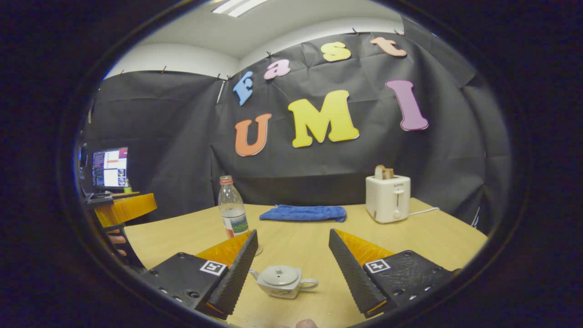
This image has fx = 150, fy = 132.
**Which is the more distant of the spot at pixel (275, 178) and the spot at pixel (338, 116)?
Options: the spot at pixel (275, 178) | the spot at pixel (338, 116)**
the spot at pixel (275, 178)

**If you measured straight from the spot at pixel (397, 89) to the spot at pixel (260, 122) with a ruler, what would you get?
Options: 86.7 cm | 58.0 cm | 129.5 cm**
86.7 cm

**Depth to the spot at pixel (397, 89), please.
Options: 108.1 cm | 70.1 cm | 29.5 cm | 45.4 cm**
45.4 cm

